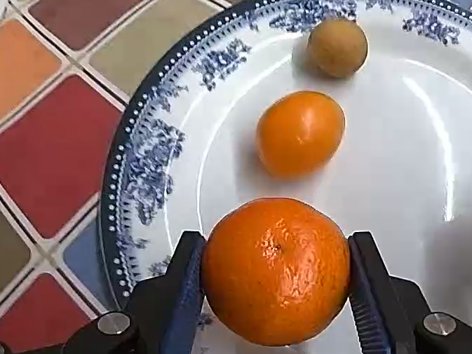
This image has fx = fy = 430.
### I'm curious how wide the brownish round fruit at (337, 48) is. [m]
0.029m

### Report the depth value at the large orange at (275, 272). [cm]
9.6cm

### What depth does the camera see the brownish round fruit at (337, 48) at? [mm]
185mm

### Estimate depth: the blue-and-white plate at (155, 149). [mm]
174mm

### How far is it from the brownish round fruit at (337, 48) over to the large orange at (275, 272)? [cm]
11.6cm

